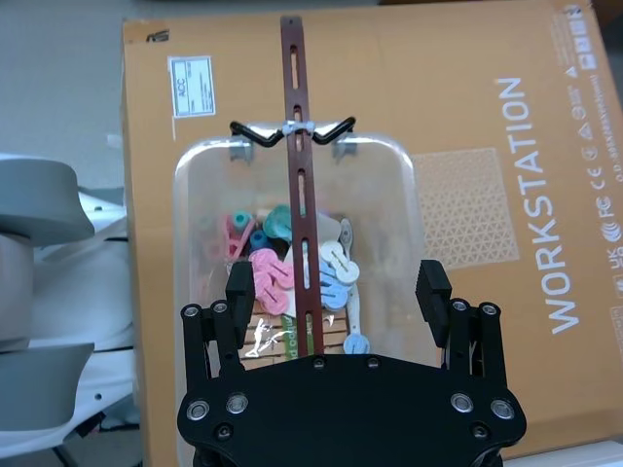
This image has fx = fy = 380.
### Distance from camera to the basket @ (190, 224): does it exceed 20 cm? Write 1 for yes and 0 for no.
1

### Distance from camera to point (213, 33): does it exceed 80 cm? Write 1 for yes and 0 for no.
0

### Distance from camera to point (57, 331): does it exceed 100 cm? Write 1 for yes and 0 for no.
0

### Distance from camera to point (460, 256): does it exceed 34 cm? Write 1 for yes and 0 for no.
1

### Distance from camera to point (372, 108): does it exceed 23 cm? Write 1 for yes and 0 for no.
1

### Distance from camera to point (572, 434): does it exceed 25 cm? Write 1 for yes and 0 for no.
1

